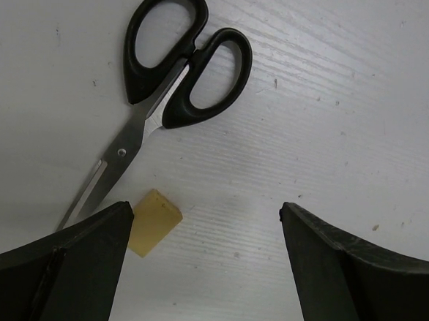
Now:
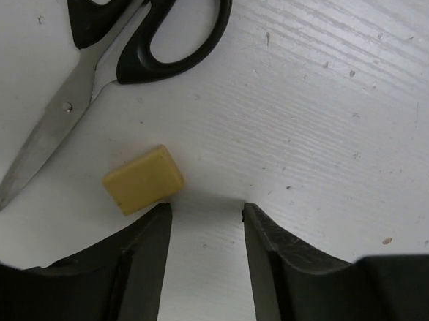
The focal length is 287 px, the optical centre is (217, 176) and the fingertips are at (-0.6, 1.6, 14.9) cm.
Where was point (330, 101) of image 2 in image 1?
[324, 125]
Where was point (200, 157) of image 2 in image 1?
[230, 180]
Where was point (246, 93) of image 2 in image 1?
[262, 125]
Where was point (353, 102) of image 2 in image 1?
[340, 124]
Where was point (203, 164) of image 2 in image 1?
[232, 186]
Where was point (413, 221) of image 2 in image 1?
[391, 208]
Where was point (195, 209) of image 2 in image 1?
[228, 223]
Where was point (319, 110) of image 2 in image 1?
[317, 133]
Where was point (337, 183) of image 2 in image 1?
[335, 188]
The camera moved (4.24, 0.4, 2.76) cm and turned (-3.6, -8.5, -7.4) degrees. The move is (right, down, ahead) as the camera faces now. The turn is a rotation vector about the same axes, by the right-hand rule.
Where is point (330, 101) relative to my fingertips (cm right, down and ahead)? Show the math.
Same point in image 1: (324, 125)
Lens distortion: small
Without the rotation = (324, 125) rotated by (3.6, 8.5, 7.4) degrees = (385, 120)
Shift in x = 385 - 330 = 55 px
Pixels from centre = 385 - 217 = 168 px
Depth = (focal length * move right - pixels from centre * move ahead) / shift = (287 * 4.24 - 168 * 2.76) / 55 = (1216.88 - 463.68) / 55 = 753.2 / 55 = 13.7 cm
Right of the camera = (x - centre x) * depth / focal length = (330 - 217) * 13.7 / 287 = 5.4 cm
Down from the camera = (y - centre y) * depth / focal length = (101 - 176) * 13.7 / 287 = -3.6 cm
From the fingertips = (right, down, depth) - fingertips = (5.4, -3.6, 13.7) - (-0.6, 1.6, 14.9) = (6.0, -5.2, -1.2) cm
Between the fingers? no
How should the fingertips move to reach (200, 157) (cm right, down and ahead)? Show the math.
Same point in image 1: (230, 180)
Lens distortion: small
Without the rotation = (230, 180) rotated by (3.6, 8.5, 7.4) degrees = (274, 166)
Shift in x = 274 - 200 = 74 px
Pixels from centre = 274 - 217 = 57 px
Depth = (focal length * move right - pixels from centre * move ahead) / shift = (287 * 4.24 - 57 * 2.76) / 74 = (1216.88 - 157.32) / 74 = 1059.56 / 74 = 14.3 cm
Right of the camera = (x - centre x) * depth / focal length = (200 - 217) * 14.3 / 287 = -0.8 cm
Down from the camera = (y - centre y) * depth / focal length = (157 - 176) * 14.3 / 287 = -0.9 cm
From the fingertips = (right, down, depth) - fingertips = (-0.8, -0.9, 14.3) - (-0.6, 1.6, 14.9) = (-0.2, -2.5, -0.6) cm
Between the fingers? no
